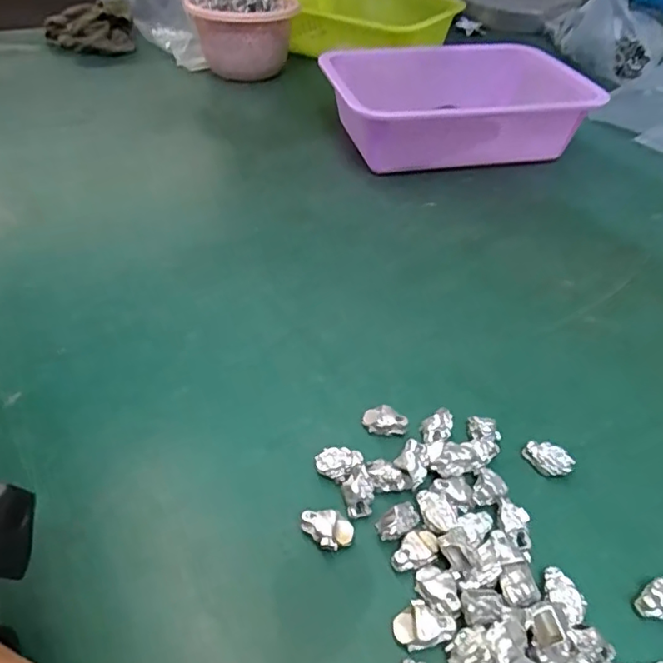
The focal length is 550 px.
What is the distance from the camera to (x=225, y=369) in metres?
0.362

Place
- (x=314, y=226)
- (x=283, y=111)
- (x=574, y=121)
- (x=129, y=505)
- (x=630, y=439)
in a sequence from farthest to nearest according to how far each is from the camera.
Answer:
(x=283, y=111) > (x=574, y=121) > (x=314, y=226) > (x=630, y=439) > (x=129, y=505)

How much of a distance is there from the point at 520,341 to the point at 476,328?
3.2 cm

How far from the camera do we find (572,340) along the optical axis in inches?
15.56

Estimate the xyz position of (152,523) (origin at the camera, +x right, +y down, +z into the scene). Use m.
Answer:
(-0.093, 0.099, 0.283)

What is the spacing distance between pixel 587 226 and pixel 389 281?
0.709 ft

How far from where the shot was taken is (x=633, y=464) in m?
0.318

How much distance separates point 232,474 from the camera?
0.305m

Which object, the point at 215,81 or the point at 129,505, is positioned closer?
the point at 129,505

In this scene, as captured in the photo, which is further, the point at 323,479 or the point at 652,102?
the point at 652,102

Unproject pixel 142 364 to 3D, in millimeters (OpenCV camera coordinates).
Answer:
(-124, 22, 363)

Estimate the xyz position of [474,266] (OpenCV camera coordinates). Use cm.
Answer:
(11.8, -5.3, 45.9)

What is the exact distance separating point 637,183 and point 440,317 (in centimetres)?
31.4

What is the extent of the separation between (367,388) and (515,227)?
247mm

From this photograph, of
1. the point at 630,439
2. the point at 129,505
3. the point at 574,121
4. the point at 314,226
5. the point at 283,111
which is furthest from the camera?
the point at 283,111

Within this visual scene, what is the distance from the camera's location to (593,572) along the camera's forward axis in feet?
0.882

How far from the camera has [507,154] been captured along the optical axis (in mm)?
588

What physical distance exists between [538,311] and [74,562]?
0.346 m

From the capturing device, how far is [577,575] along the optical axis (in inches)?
10.48

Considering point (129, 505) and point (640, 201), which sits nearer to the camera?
point (129, 505)

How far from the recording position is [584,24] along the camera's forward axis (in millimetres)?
810

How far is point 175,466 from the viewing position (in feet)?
1.008

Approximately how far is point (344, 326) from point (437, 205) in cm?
19.8
